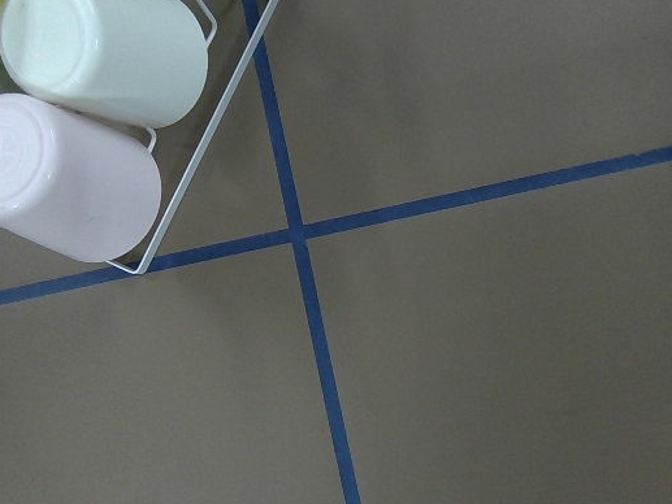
The camera sees the point at (x=442, y=112) at a depth of 418 mm.
The depth of the point at (x=209, y=139) exceeds that of the point at (x=130, y=112) by 118 mm.
Looking at the point at (x=113, y=225) and the point at (x=387, y=316), the one further back is the point at (x=387, y=316).
The camera sees the point at (x=170, y=104) at a depth of 319 mm.
Measured from the camera, the point at (x=582, y=448) is 400 mm away.
Going straight from the point at (x=442, y=112) to the point at (x=209, y=139) covers 162 mm.
The distance from the point at (x=170, y=104) to the point at (x=582, y=448) is 334 mm.
